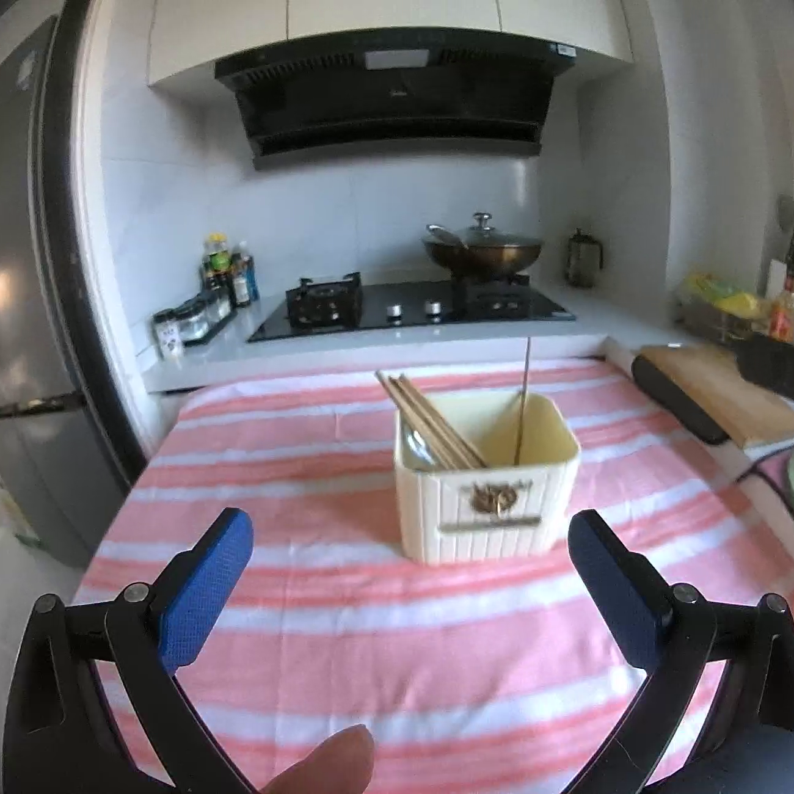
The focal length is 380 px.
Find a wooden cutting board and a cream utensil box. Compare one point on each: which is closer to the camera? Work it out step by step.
Wooden cutting board: at (732, 395), depth ≈ 44.3 cm
Cream utensil box: at (501, 511), depth ≈ 31.1 cm
Depths: 31.1 < 44.3
Closer: cream utensil box
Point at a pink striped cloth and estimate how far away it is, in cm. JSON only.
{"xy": [488, 677], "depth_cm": 24.6}
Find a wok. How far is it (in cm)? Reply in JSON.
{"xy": [480, 252], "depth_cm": 81.5}
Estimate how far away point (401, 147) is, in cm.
93.0
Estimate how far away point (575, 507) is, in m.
0.400
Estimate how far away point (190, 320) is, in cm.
78.0
